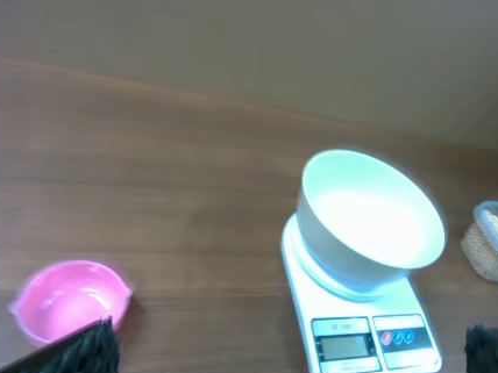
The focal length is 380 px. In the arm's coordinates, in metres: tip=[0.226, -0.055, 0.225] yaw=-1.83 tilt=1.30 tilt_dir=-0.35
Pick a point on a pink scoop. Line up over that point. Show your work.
Pink scoop: at (76, 294)
Going straight down, the gripper lands: below the image
Offset right in the image ≈ -0.119 m
Offset up in the image ≈ 0.134 m
Image right, in the arm's axes = (cos(yaw), sin(yaw)) = (cos(-1.83), sin(-1.83)) = (-0.256, -0.967)
Image up, in the arm's axes = (-sin(yaw), cos(yaw)) = (0.967, -0.256)
Move = offset right · image right + offset up · image up = -0.119 · (-0.256, -0.967) + 0.134 · (0.967, -0.256) = (0.160, 0.081) m
Target = tip + move = (0.226, -0.055) + (0.160, 0.081) = (0.386, 0.026) m
Distance to move = √(0.160² + 0.081²) = 0.179 m
Lined up before the move (within 0.02 m)? 0.179 ≥ 0.02, so no
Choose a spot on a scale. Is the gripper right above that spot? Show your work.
Scale: at (368, 338)
Going straight down, the gripper lands: below the image
Offset right in the image ≈ 0.151 m
Offset up in the image ≈ 0.145 m
Image right, in the arm's axes = (cos(yaw), sin(yaw)) = (cos(-1.83), sin(-1.83)) = (-0.256, -0.967)
Image up, in the arm's axes = (-sin(yaw), cos(yaw)) = (0.967, -0.256)
Move = offset right · image right + offset up · image up = 0.151 · (-0.256, -0.967) + 0.145 · (0.967, -0.256) = (0.102, -0.183) m
Target = tip + move = (0.226, -0.055) + (0.102, -0.183) = (0.328, -0.238) m
Distance to move = √(0.102² + (-0.183)²) = 0.210 m
Lined up (within 0.02 m)? 0.210 ≥ 0.02, so no
